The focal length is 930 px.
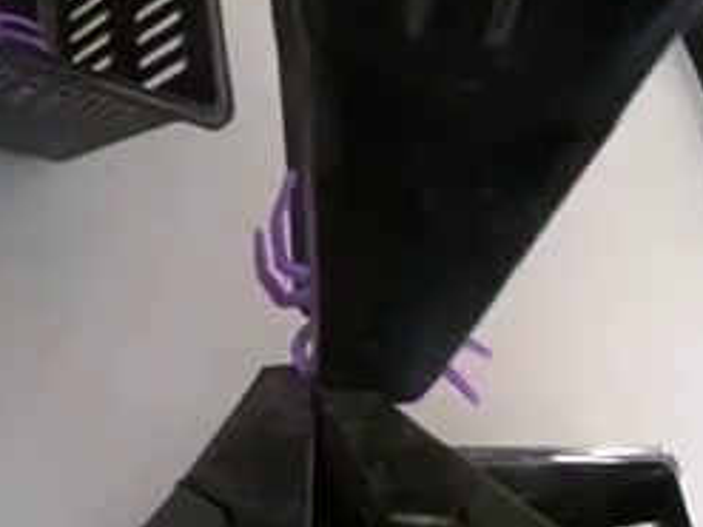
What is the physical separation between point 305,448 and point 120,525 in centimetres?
13.3

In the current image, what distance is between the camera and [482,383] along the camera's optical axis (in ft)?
1.046

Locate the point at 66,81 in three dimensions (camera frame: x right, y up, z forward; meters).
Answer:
(-0.056, 0.036, 0.176)

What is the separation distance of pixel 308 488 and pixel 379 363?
0.129ft

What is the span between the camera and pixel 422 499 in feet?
0.242

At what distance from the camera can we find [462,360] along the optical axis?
31.5 cm

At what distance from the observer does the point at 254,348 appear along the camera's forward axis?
0.247 metres

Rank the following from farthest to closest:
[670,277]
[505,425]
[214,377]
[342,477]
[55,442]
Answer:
[670,277], [505,425], [214,377], [55,442], [342,477]

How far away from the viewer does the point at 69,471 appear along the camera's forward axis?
194mm

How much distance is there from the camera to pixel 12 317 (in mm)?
196

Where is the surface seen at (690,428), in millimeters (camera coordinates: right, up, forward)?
(142, -71, 418)

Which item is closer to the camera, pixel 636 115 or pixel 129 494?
pixel 129 494

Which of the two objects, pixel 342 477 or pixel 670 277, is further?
pixel 670 277

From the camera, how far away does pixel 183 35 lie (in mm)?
210

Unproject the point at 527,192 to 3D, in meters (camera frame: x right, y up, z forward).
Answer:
(0.018, 0.007, 0.101)

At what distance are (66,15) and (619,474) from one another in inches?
7.68

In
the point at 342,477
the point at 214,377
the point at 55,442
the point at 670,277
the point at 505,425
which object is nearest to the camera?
the point at 342,477

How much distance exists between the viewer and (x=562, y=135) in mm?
96

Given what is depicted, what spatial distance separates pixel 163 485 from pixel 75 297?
0.159 feet

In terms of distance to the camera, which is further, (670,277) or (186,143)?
(670,277)

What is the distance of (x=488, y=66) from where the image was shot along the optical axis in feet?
0.298

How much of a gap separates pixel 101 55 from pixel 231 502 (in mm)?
176

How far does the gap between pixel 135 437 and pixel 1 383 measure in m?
0.035
